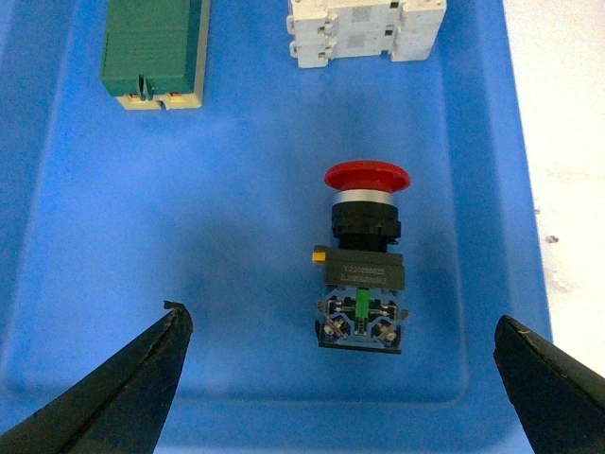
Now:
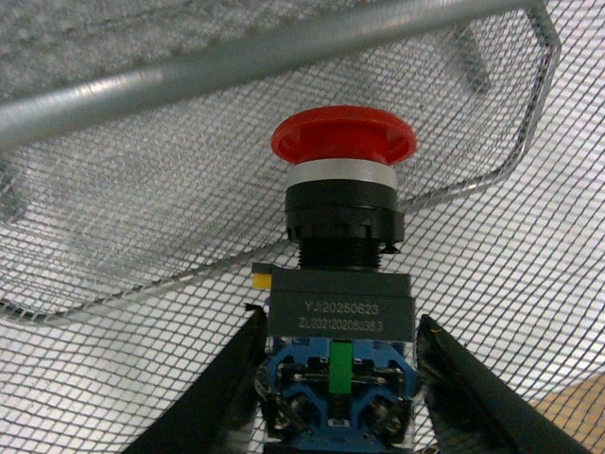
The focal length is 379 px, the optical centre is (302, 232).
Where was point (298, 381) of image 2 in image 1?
moved
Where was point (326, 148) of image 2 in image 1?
moved
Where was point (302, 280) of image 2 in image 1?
moved
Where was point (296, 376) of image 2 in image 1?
moved
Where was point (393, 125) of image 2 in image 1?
moved
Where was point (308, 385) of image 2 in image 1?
moved
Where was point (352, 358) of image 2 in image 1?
moved
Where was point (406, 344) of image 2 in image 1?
on the gripper
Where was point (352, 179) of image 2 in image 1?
moved
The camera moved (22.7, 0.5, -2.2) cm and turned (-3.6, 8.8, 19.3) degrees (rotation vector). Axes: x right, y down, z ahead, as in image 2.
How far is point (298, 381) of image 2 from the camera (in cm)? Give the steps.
Match in image 1: it moved, so can't triangulate
Estimated depth: about 8.3 cm
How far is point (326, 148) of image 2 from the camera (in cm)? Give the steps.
Match in image 1: it moved, so can't triangulate
Estimated depth: about 8.7 cm
